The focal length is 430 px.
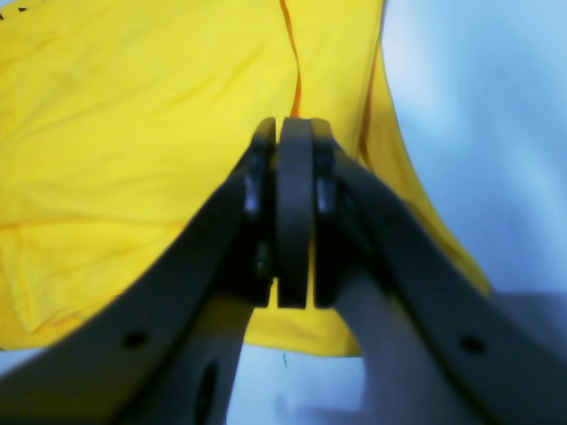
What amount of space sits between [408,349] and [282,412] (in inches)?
6.47

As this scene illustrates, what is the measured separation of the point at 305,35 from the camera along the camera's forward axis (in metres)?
0.188

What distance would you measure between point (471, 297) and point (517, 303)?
12.7 cm

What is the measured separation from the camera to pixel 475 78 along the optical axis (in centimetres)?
17.3

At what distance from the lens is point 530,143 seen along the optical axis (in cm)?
16.7

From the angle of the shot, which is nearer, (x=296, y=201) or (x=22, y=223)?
(x=296, y=201)

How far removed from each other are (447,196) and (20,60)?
0.250 metres

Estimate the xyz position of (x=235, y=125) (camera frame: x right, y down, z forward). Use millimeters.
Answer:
(-22, -42, 205)

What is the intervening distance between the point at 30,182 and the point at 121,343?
0.736ft

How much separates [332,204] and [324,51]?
0.117 metres

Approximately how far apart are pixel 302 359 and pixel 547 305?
0.106 meters

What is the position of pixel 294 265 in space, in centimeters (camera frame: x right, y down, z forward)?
(0.3, 1.1, 9.3)

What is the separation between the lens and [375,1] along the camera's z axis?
0.584 feet

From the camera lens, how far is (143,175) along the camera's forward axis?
0.223 m

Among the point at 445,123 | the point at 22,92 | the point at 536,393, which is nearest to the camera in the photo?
the point at 536,393

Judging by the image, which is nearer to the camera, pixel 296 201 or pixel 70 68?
pixel 296 201

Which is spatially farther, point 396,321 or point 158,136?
point 158,136

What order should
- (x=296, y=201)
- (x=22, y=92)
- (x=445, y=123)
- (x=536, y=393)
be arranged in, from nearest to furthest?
(x=536, y=393) < (x=296, y=201) < (x=445, y=123) < (x=22, y=92)

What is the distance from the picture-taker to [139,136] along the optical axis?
0.224m

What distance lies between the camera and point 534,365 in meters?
0.055

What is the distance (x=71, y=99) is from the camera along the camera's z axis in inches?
9.38

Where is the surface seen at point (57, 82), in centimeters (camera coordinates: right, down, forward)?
(-12.6, -7.3, 24.2)

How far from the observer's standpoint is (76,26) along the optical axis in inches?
9.37
